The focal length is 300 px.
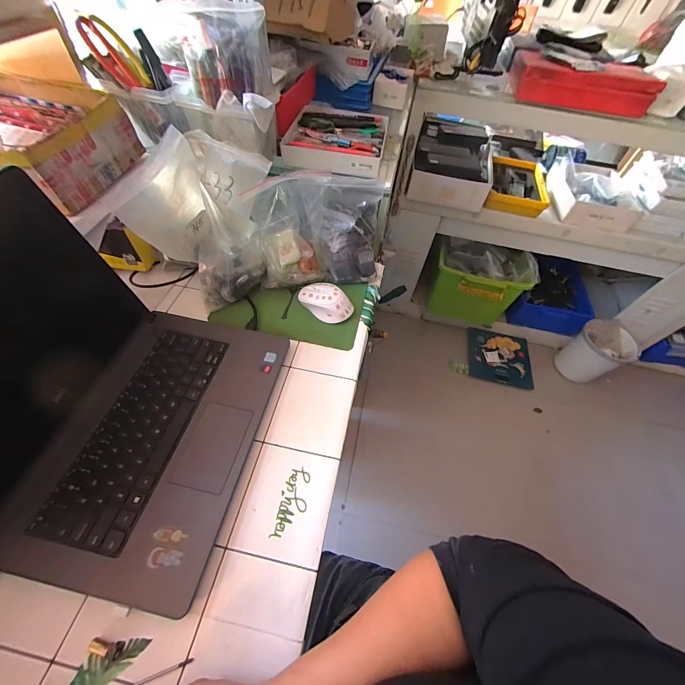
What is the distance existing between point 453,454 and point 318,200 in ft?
3.610

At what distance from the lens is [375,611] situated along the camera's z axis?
26.9 cm

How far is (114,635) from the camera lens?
0.964 feet

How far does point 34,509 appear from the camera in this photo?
13.24 inches

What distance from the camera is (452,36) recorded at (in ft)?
3.338

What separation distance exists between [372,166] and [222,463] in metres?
0.510

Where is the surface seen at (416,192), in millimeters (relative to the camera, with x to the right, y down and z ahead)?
(246, -499, 1010)

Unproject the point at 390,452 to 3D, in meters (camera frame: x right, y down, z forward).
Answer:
(0.191, 0.436, 1.201)

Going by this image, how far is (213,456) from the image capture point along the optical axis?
0.376 m

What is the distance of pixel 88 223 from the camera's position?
408 millimetres

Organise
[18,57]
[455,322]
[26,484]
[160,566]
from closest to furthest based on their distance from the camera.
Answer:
[160,566]
[26,484]
[18,57]
[455,322]

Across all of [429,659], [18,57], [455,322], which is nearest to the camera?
[429,659]

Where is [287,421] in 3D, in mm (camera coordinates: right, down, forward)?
(-77, 111, 426)

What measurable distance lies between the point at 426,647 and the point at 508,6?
1.129 meters

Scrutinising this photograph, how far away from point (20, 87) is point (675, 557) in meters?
2.141

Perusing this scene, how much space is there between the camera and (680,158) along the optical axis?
98.4cm

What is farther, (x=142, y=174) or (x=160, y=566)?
(x=142, y=174)

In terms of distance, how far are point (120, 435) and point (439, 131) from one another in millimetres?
1331

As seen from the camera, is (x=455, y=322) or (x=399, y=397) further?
(x=455, y=322)

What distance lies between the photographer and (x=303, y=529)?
13.87 inches

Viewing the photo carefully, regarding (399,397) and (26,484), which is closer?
(26,484)

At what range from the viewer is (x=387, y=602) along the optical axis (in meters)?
0.271

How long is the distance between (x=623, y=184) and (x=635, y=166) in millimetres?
59
